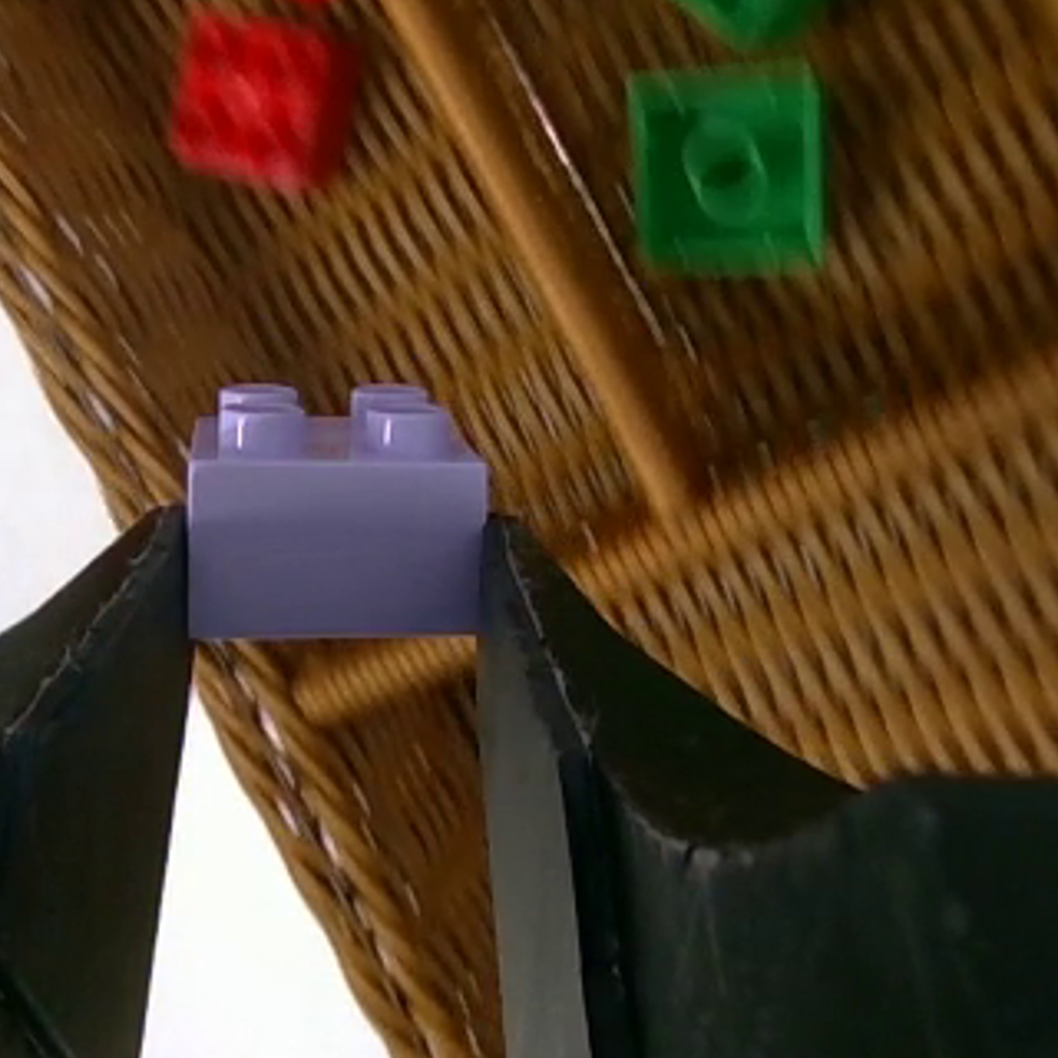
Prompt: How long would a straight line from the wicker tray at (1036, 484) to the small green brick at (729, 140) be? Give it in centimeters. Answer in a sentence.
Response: The real-world distance between the wicker tray at (1036, 484) and the small green brick at (729, 140) is approximately 8.2 cm.

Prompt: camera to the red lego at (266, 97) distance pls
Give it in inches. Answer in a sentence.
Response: The camera sees the red lego at (266, 97) at a depth of 10.4 in.

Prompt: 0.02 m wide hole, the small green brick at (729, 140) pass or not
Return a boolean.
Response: False

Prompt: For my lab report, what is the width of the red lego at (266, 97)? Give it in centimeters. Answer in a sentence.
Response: In reality, the red lego at (266, 97) is 3.6 cm wide.

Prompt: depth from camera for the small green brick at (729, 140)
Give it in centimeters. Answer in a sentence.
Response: The small green brick at (729, 140) is at a depth of 22.4 cm.

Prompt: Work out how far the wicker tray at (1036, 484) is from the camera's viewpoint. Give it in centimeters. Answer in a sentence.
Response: The range from the camera to the wicker tray at (1036, 484) is 23.0 cm.

